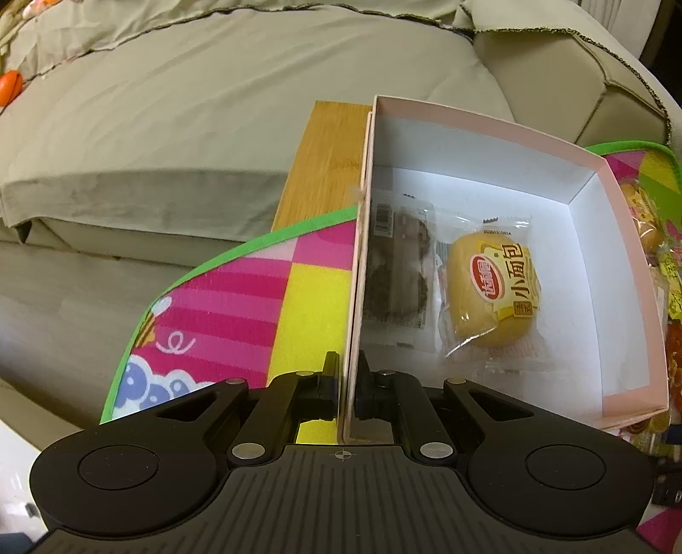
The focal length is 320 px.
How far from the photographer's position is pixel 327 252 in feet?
0.68

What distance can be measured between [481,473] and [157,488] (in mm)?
64

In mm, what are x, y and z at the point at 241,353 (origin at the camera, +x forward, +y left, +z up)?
(174, 59, -38)

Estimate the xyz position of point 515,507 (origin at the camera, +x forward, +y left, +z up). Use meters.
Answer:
(0.039, -0.031, -0.039)

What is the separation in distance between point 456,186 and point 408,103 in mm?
76

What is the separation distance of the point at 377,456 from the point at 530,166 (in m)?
0.24

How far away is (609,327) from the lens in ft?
0.56

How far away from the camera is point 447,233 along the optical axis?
0.687 ft

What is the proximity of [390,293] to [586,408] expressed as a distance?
17.0cm

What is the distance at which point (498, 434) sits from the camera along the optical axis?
0.202 ft

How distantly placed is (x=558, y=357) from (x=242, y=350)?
0.21 metres

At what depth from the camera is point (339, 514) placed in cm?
4.3

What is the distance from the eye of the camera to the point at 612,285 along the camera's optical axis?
0.17m

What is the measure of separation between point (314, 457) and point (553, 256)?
0.772 feet

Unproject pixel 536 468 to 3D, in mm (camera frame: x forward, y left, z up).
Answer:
(48, -40, -37)

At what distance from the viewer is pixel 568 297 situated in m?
0.20

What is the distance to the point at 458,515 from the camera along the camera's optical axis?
0.04m

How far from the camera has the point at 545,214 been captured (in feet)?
0.71
